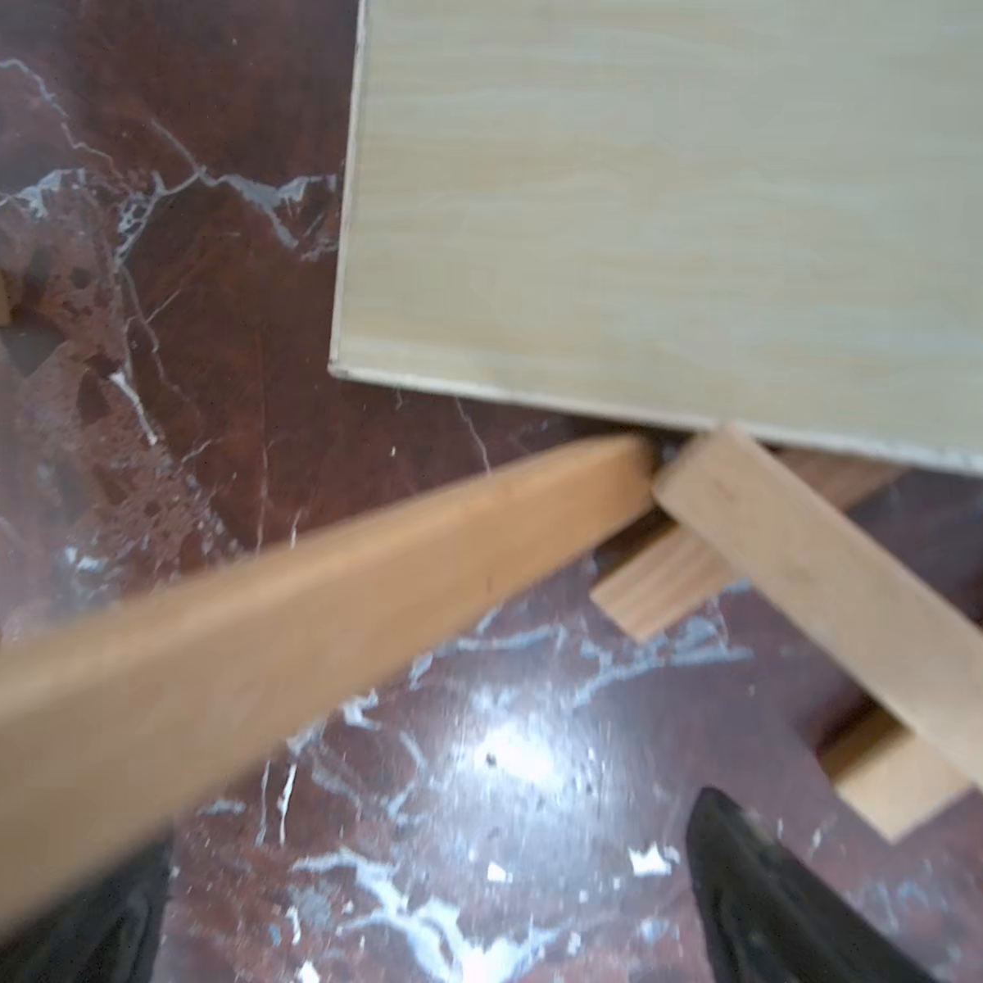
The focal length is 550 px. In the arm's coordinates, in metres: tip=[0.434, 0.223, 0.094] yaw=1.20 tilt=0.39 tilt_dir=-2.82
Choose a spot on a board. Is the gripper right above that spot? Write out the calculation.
Board: pixel (861, 227)
Spot straight below the gripper: (496, 623)
Gap right in the image ~ 0.076 m
Gap up in the image ~ 0.098 m
Image right, in the arm's axes = (cos(yaw), sin(yaw)) = (cos(1.20), sin(1.20)) = (0.362, 0.932)
Image up, in the arm's axes = (-sin(yaw), cos(yaw)) = (-0.932, 0.362)
Move = gap right * image right + gap up * image up = 0.076 * (0.362, 0.932) + 0.098 * (-0.932, 0.362) = (-0.064, 0.106) m
Goal = tip + move = (0.434, 0.223) + (-0.064, 0.106) = (0.370, 0.329) m
Distance to move = sqrt((-0.064)**2 + 0.106**2) = 0.124 m
Lined up (within 0.02 m)? 0.124 >= 0.02, so no
